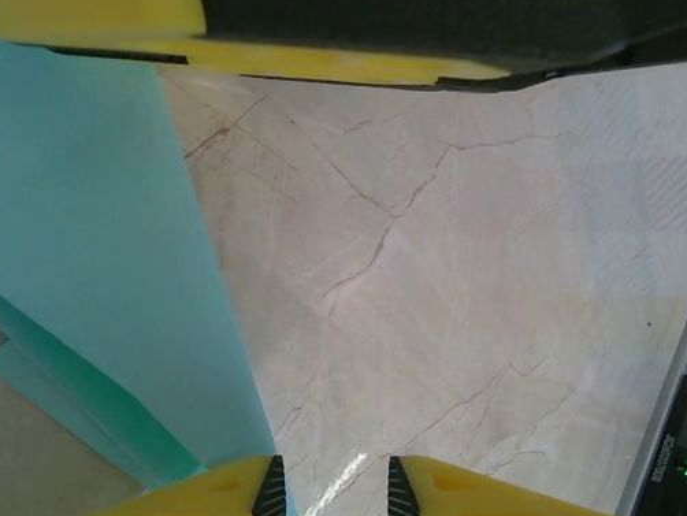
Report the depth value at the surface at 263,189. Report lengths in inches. 4.5 inches, roughly.
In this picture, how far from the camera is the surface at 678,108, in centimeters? It's about 38.6 centimeters away.
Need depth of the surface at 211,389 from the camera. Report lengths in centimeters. 10.4 centimeters or so.
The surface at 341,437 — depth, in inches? Around 5.2 inches.
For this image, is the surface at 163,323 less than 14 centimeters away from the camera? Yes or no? Yes
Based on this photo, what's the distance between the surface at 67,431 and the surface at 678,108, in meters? About 0.433 meters apart.
